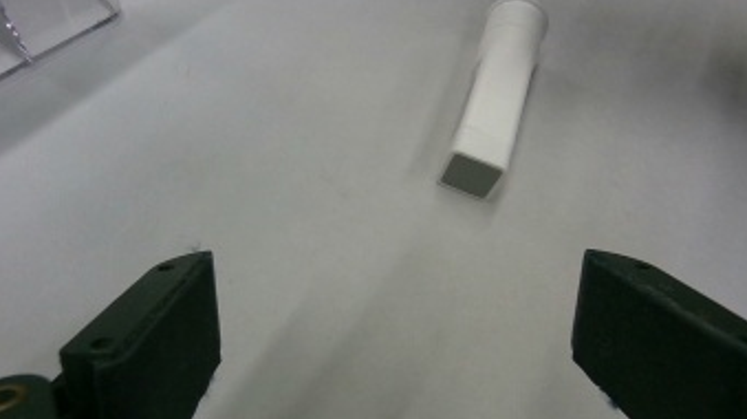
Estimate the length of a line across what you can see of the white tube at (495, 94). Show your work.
Real size ~ 1.9 cm
Opposite edges: (472, 88), (523, 103)
Apparent size = sqrt((523 - 472)**2 + (103 - 88)**2) = 53 px
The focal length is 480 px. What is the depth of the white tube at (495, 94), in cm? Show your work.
Depth = focal length * real size / apparent size = 480 * 1.9 / 53 = 17.2 cm
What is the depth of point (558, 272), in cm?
16.5
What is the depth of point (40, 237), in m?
0.14
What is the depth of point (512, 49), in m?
0.18
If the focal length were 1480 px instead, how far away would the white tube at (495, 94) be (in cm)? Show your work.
Depth = focal length * real size / apparent size = 1480 * 1.9 / 53 = 53.1 cm
